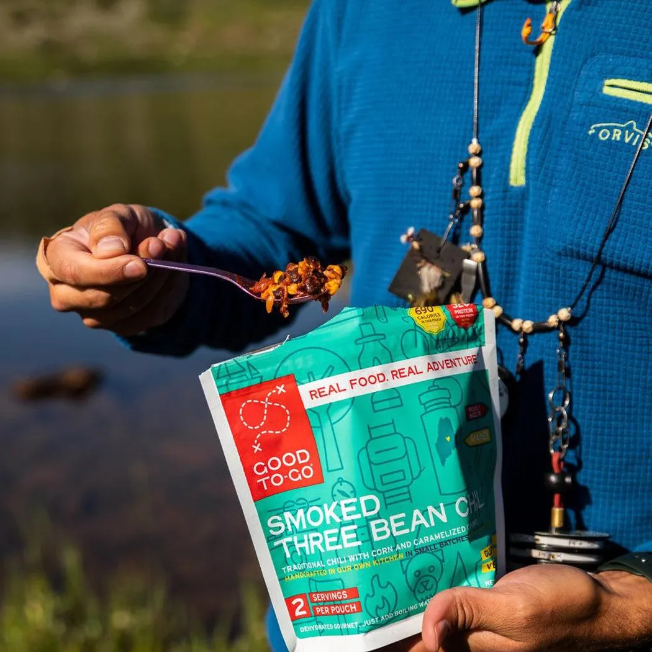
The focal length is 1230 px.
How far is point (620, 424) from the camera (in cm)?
79.5
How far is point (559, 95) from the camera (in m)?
0.79
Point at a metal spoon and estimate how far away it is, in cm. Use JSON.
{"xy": [223, 276], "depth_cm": 81.0}
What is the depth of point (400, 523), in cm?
73.4
